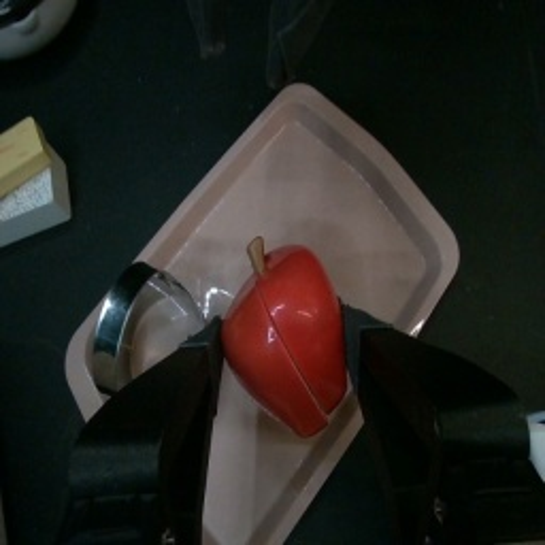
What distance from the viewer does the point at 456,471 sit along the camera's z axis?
7.1 centimetres

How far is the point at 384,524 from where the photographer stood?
6.01 inches

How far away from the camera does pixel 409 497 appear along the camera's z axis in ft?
0.329

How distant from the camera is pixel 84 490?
0.068 metres

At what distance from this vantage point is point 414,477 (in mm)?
103

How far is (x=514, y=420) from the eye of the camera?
0.238ft

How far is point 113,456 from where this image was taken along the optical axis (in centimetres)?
6.9

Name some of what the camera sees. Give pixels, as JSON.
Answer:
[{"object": "red apple", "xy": [286, 341]}, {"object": "pink rectangular plate", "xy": [352, 224]}]
